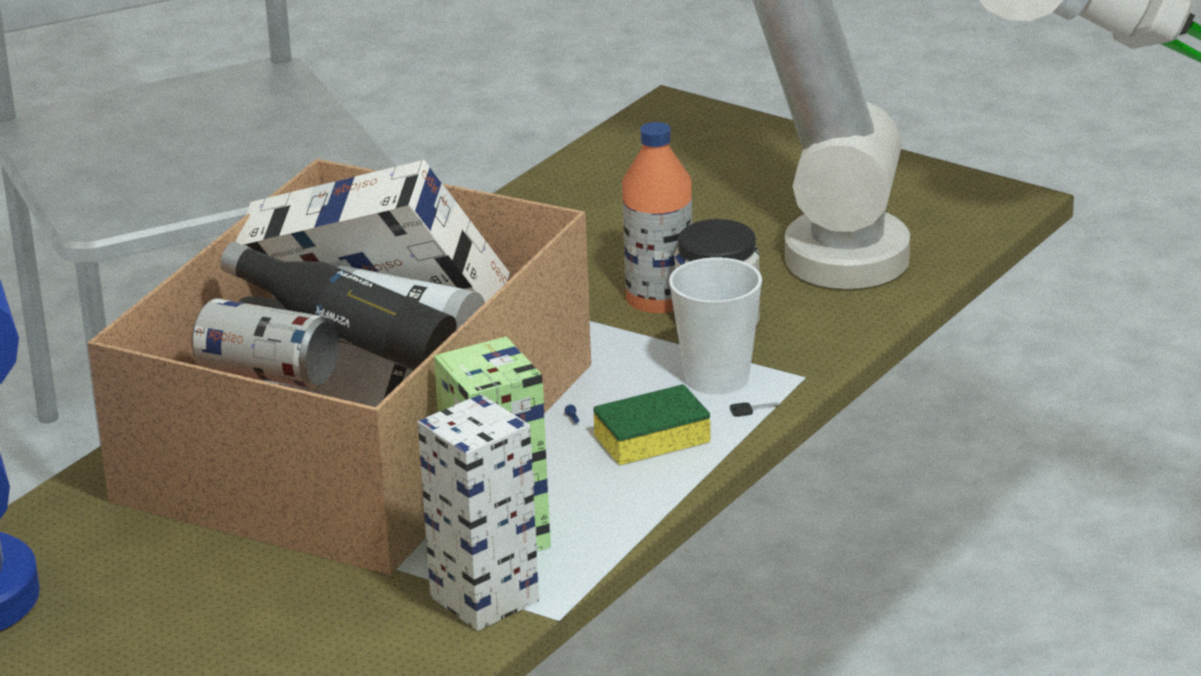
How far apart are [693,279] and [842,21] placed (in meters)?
2.391

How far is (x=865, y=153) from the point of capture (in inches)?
119.62

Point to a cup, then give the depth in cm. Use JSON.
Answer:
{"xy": [715, 322], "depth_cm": 288.7}

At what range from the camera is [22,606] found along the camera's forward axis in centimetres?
264.0

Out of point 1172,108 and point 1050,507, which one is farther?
point 1172,108

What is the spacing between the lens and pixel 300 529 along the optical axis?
8.896ft

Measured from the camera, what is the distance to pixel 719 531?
389.2cm

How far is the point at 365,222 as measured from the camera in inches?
111.80

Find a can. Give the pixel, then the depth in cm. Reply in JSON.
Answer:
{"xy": [265, 343], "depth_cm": 273.8}

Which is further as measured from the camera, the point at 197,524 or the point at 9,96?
the point at 9,96

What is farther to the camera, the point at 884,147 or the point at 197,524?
the point at 884,147

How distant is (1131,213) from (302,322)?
216.9 cm

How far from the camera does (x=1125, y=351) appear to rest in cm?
425.4

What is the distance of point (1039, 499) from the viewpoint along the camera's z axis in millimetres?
3932

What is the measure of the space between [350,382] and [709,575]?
41.96 inches

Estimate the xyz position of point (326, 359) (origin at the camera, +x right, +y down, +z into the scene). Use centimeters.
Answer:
(-24.9, 1.9, 275.9)

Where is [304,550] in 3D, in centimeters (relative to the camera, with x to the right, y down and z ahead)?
(-26.6, 19.0, 272.2)

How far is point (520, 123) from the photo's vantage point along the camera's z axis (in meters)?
4.955

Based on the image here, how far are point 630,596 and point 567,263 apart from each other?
0.960 metres
